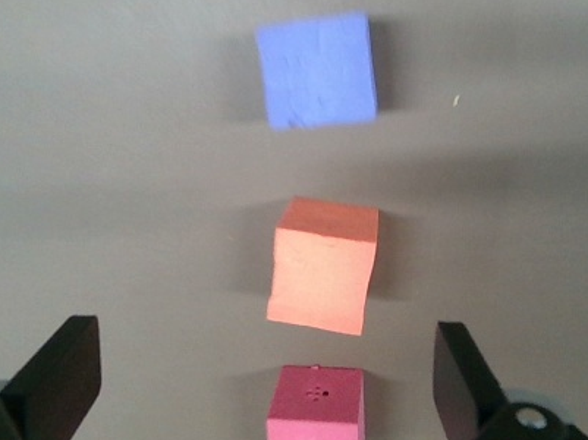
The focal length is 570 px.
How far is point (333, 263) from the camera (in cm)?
34.0
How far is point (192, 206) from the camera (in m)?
0.406
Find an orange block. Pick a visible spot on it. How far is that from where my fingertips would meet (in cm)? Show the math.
Where the fingertips would meet: at (268, 353), depth ~ 16.4 cm
Orange block: at (326, 285), depth ~ 34.3 cm
Forward = object depth - fingertip depth = 34.3 - 16.4 = 17.9 cm
Right of the fingertips ~ 2.4 cm
Down from the fingertips ~ 2.7 cm
Distance = sqrt(forward**2 + right**2 + down**2) = sqrt(17.9**2 + 2.4**2 + 2.7**2) = 18.3 cm
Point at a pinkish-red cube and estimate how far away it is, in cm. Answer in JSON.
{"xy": [317, 427], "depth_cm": 36.2}
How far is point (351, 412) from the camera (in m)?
0.370
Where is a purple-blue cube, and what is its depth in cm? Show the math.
Location: (317, 69)
Edge pixels: (263, 79), (372, 66)
Size in pixels = sqrt((372 - 263)**2 + (79 - 66)**2) = 110 px
Physical size ~ 6.1 cm
Distance from the camera = focal length * physical size / size in pixels = 570 * 6.1 / 110 = 31.6 cm
